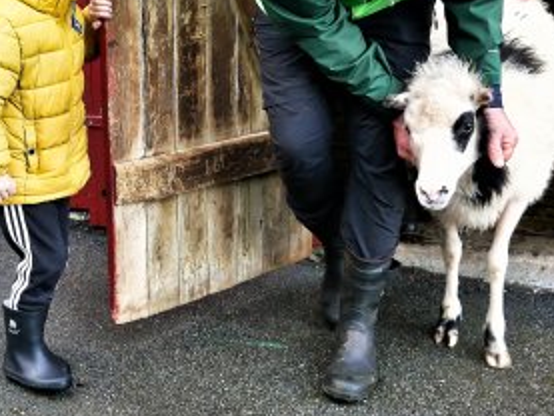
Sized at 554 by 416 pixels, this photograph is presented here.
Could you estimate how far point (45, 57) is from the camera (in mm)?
3014

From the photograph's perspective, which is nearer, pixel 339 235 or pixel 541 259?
pixel 339 235

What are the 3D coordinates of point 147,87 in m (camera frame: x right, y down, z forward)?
(-0.46, -0.43, 3.50)

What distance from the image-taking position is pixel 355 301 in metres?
3.48

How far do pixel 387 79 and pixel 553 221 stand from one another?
6.87 feet

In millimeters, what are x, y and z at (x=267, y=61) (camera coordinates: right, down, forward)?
(-36, -502, 3395)

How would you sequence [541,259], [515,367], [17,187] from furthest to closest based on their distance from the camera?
[541,259], [515,367], [17,187]

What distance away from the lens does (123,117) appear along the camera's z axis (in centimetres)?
344

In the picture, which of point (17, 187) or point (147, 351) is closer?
point (17, 187)

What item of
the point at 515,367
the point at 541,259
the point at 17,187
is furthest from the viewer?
the point at 541,259

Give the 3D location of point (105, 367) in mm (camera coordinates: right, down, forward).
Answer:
(-611, 565, 3514)

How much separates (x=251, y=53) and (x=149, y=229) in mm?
866

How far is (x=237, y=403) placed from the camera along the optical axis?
330 cm

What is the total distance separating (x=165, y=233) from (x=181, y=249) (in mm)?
110

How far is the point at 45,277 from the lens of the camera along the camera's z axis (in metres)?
3.20

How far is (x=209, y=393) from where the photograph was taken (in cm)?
336

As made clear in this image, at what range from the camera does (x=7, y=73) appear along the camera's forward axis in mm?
2901

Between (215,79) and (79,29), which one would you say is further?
(215,79)

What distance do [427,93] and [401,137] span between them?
162 millimetres

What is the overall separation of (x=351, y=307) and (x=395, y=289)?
31.9 inches

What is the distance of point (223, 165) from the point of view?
3.82 m

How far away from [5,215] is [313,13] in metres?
1.15

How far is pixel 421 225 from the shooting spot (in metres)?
4.97
